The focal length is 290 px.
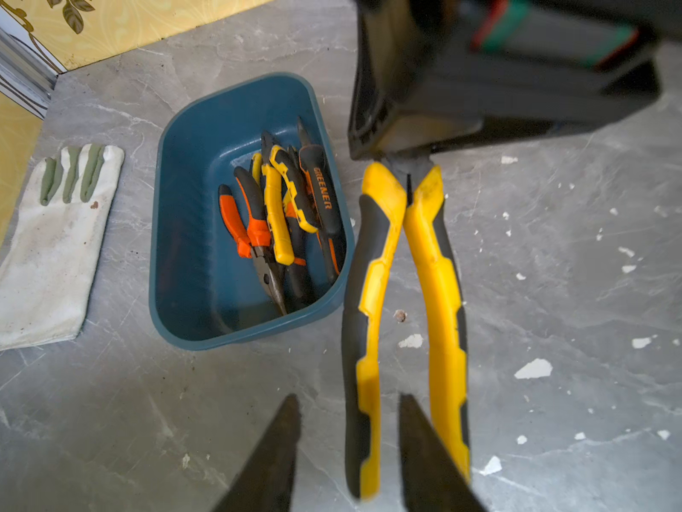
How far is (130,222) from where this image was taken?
344 millimetres

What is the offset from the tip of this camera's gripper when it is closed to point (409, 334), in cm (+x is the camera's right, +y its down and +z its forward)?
(5.7, 1.3, 14.4)

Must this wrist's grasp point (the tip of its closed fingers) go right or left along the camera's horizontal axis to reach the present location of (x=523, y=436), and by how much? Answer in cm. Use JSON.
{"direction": "right", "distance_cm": 12.7}

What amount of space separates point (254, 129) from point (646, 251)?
0.390m

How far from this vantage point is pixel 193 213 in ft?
0.976

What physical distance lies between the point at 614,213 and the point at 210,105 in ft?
1.301

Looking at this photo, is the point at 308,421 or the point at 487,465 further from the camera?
the point at 308,421

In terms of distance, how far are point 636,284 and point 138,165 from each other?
21.25 inches

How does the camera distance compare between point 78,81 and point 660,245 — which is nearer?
point 660,245

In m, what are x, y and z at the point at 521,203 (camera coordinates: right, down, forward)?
(0.166, -0.045, 0.260)

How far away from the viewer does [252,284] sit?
0.280 m

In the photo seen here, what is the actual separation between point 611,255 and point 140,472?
0.424 metres

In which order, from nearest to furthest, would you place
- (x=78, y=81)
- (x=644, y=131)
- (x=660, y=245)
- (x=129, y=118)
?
1. (x=660, y=245)
2. (x=644, y=131)
3. (x=129, y=118)
4. (x=78, y=81)

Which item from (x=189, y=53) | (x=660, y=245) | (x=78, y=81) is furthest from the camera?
(x=78, y=81)

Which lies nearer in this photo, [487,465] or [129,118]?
[487,465]

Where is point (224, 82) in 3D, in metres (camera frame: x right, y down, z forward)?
(-0.167, -0.235, 0.407)

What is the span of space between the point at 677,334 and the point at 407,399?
0.826 ft

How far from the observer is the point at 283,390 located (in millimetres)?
245

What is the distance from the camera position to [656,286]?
0.715 feet

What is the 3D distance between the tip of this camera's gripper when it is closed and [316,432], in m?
0.157

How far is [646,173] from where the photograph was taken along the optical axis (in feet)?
0.815

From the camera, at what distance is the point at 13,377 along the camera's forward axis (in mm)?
300

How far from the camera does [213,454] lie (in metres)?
0.239

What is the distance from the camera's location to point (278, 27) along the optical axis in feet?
1.407

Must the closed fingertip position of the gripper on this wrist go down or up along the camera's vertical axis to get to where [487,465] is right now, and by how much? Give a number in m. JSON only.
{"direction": "down", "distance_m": 0.088}

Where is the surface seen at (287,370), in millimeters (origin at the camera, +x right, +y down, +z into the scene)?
(-46, 92, 250)

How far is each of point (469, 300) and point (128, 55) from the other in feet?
2.089
